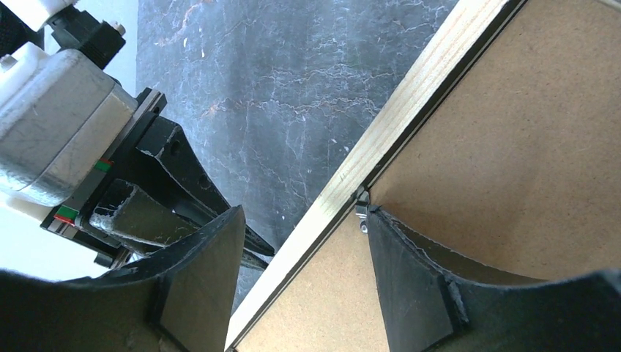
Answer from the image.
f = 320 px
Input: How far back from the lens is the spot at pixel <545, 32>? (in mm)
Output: 97 millimetres
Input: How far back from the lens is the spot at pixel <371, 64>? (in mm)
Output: 161 millimetres
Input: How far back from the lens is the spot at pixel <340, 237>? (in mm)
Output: 173 millimetres
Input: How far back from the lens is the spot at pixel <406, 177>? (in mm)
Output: 138 millimetres
